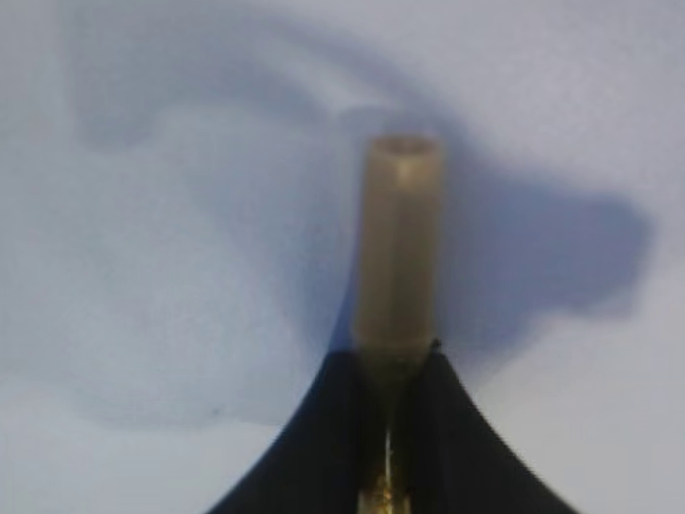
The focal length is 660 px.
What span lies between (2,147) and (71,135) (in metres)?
0.01

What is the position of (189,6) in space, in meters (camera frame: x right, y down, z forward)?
(-0.021, -0.034, 0.089)

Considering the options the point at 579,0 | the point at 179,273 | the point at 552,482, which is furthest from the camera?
the point at 552,482

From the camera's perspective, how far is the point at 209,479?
13.0 centimetres

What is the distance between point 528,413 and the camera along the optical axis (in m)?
0.12

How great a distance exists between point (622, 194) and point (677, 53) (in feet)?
0.07

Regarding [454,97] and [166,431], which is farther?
[166,431]

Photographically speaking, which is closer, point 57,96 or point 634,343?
point 57,96

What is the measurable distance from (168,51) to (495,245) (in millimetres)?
57

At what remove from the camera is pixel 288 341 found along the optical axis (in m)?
0.12

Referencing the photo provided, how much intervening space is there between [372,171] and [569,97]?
0.03 m

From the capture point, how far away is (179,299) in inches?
4.38

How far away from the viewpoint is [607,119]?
0.10 metres

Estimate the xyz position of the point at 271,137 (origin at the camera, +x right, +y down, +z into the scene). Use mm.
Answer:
(-11, -18, 98)

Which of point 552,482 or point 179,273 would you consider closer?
point 179,273

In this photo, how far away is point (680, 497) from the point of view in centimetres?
13.3

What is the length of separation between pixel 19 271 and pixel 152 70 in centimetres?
4.0

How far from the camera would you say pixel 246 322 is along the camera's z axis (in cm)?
11.3

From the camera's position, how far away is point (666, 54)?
9.2cm

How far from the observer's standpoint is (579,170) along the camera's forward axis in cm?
10.0

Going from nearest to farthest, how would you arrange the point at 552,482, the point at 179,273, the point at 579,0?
the point at 579,0
the point at 179,273
the point at 552,482

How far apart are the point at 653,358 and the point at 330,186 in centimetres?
6.6

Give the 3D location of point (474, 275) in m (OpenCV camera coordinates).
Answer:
(0.022, 0.003, 0.109)
